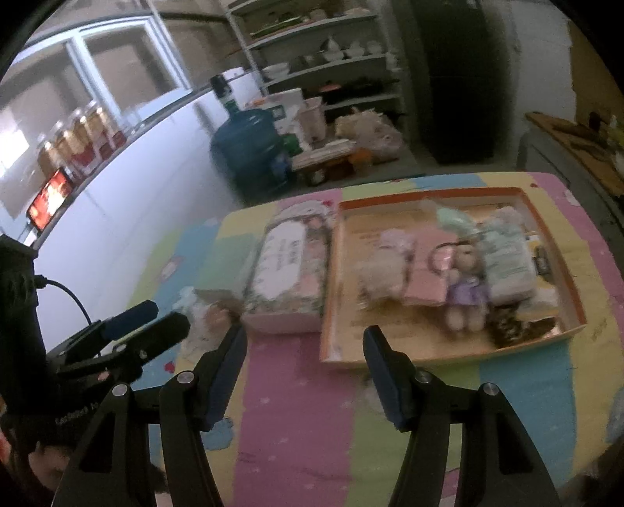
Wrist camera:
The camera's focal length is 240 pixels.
(1) In terms of depth, which comes first from the camera: the pink pack located at (x=427, y=273) or the spot at pixel (x=218, y=107)? Tell me briefly.
Solution: Closer: the pink pack located at (x=427, y=273)
(2) Is it the case that the spot at pixel (x=362, y=194) lies farther from the camera than the orange-rimmed tray located at (x=507, y=263)? Yes or no?
Solution: Yes.
(3) is the beige plush located at (x=380, y=268) further away than 60 cm from cam
Yes or no?
Solution: No.
(4) Which is nearer in depth, the spot at pixel (x=406, y=241) or the spot at pixel (x=429, y=390)? Tell me briefly.
Solution: It looks like the spot at pixel (x=429, y=390) is nearer.
(5) Along the viewing direction, how far away is the spot at pixel (x=253, y=188)? Tell me briefly.
Solution: Depth: 100.8 cm.
